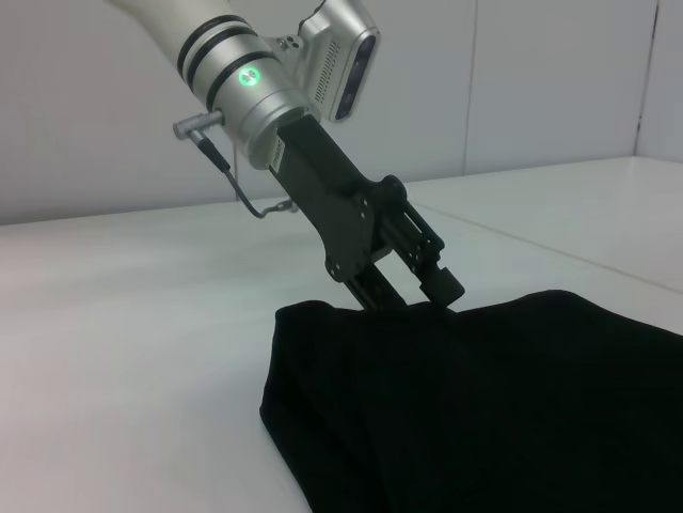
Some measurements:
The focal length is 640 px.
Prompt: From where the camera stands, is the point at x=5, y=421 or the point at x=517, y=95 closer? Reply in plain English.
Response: The point at x=5, y=421, I think.

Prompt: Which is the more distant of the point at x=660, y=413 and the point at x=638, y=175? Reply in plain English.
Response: The point at x=638, y=175 sits farther back.

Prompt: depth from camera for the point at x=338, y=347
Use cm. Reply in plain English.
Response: Maybe 40.6 centimetres.

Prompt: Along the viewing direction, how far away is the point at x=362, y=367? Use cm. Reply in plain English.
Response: The depth is 38.9 centimetres.

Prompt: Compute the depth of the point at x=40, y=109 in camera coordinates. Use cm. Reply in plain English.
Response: Estimated at 73.1 centimetres.

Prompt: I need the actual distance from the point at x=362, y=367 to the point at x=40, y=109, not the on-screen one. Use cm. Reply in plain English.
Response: It comes to 54.3 centimetres.

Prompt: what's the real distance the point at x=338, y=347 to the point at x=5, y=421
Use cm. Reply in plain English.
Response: Somewhere around 18.9 centimetres.

